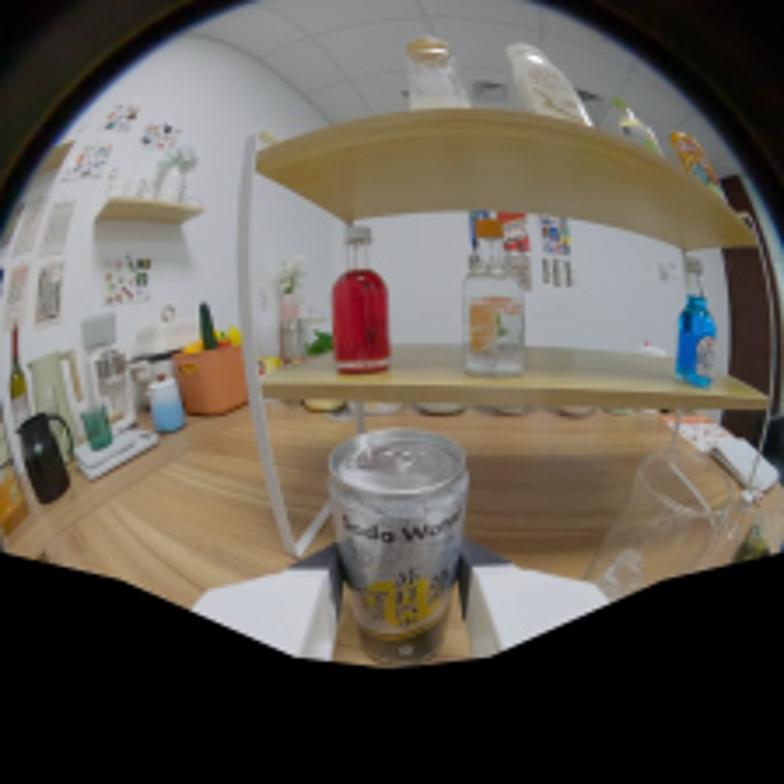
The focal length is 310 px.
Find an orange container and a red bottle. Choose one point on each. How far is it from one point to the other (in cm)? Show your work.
Orange container: pixel (211, 383), depth ≈ 58.3 cm
Red bottle: pixel (362, 306), depth ≈ 18.4 cm
Gap in the image plane ≈ 37.4 cm
Depth gap = 58.3 - 18.4 = 39.9 cm
Total distance = √(gap in the image plane² + depth gap²) = √(37.4² + 39.9²) = 54.7 cm
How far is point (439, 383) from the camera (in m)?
0.165
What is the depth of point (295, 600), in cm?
7.1
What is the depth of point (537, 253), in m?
1.654
